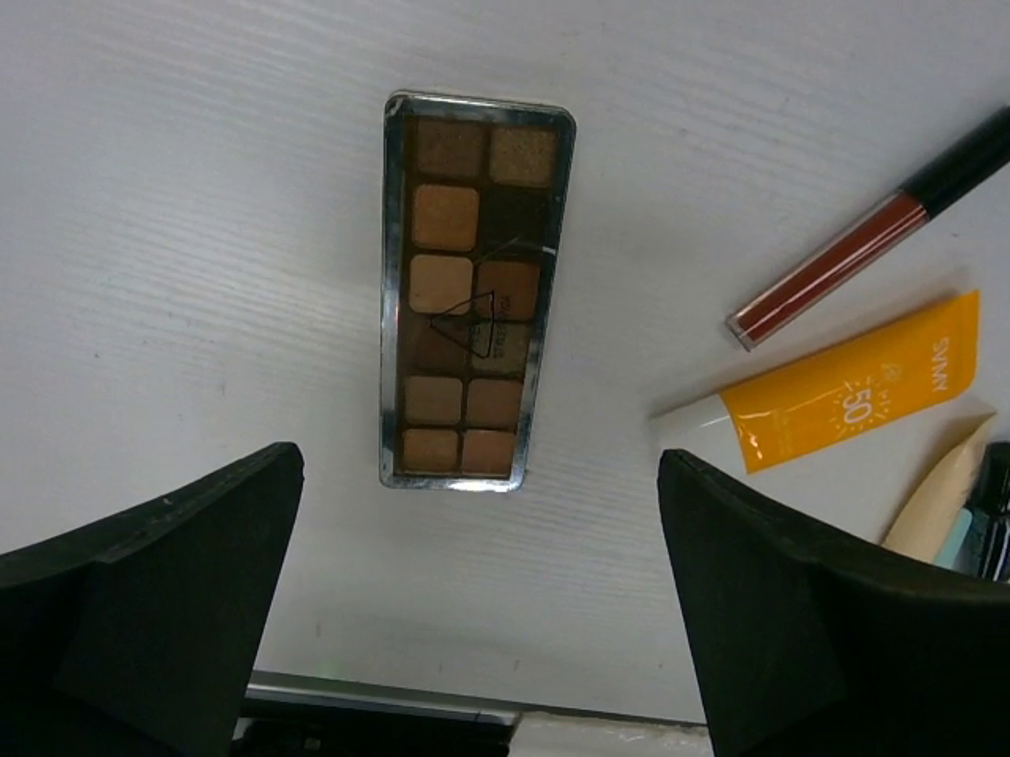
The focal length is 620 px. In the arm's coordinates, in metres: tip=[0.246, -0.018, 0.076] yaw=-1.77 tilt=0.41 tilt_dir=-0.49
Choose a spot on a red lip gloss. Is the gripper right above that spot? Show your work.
Red lip gloss: pixel (980, 153)
Going straight down, the gripper lands at: (460, 352)
Gap right in the image ≈ 0.153 m
Gap up in the image ≈ 0.061 m
Image right, in the arm's axes = (cos(yaw), sin(yaw)) = (cos(-1.77), sin(-1.77)) = (-0.198, -0.980)
Image up, in the arm's axes = (-sin(yaw), cos(yaw)) = (0.980, -0.198)
Move = gap right · image right + gap up · image up = 0.153 · (-0.198, -0.980) + 0.061 · (0.980, -0.198) = (0.029, -0.162) m
Target = tip + move = (0.246, -0.018) + (0.029, -0.162) = (0.275, -0.180) m
Length of the move = √(0.029² + (-0.162)²) = 0.165 m
Lined up (within 0.02 m)? 0.165 ≥ 0.02, so no
